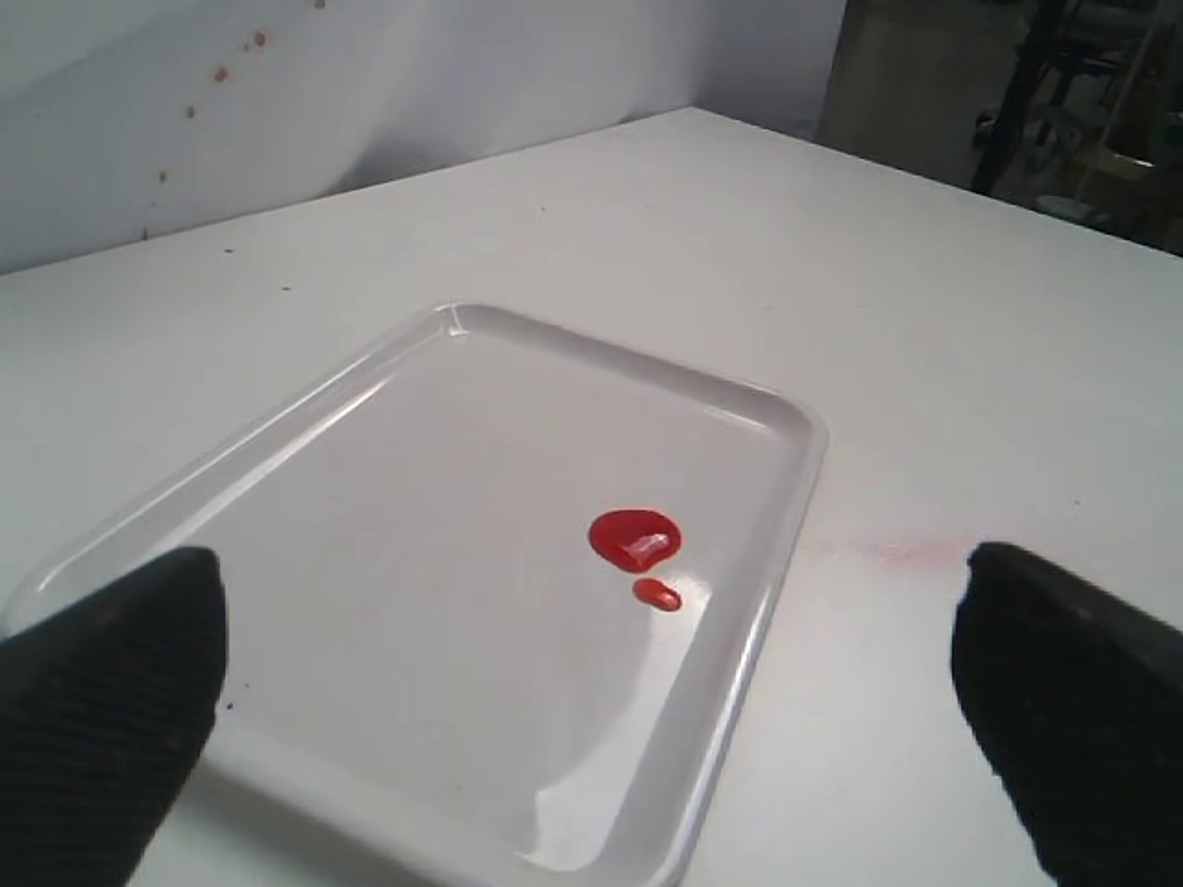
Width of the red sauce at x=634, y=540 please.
34 mm
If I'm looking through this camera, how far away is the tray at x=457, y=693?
256 mm
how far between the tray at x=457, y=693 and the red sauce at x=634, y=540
94 mm
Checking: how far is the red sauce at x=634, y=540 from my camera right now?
326 mm
